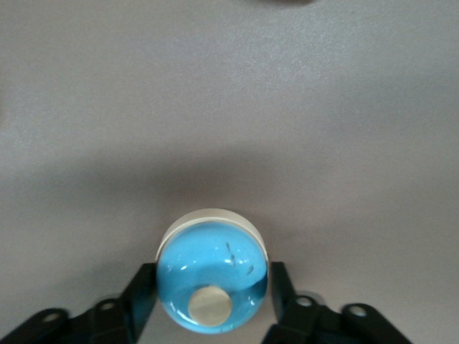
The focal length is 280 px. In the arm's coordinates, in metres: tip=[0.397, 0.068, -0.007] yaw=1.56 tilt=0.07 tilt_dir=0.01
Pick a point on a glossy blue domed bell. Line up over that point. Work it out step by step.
Glossy blue domed bell: pixel (212, 275)
Going straight down, the gripper lands at: (212, 274)
Offset right in the picture ~ 0.003 m
Offset up in the picture ~ 0.020 m
Picture right, in the arm's axes = (cos(yaw), sin(yaw)) = (cos(1.56), sin(1.56)) = (0.011, 1.000)
Picture up, in the arm's axes = (-sin(yaw), cos(yaw)) = (-1.000, 0.011)
Move = offset right * picture right + offset up * picture up = 0.003 * (0.011, 1.000) + 0.020 * (-1.000, 0.011) = (-0.020, 0.003) m
Goal = tip + move = (0.397, 0.068) + (-0.020, 0.003) = (0.377, 0.071) m
Length of the move = sqrt((-0.020)**2 + 0.003**2) = 0.02022 m
Lined up before moving (within 0.02 m)? 0.02022 >= 0.02, so no
